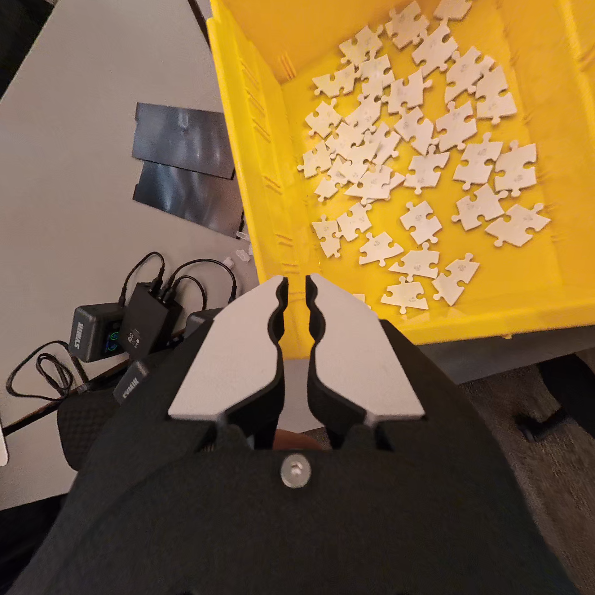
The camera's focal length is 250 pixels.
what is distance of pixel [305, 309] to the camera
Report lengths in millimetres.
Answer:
The camera is 213 mm from pixel [305, 309].
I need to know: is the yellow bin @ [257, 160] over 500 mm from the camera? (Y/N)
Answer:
N
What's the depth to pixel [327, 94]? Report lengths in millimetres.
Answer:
I'd say 239 mm.
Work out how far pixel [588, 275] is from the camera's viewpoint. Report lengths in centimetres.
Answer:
16.5 cm.
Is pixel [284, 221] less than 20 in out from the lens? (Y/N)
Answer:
Y
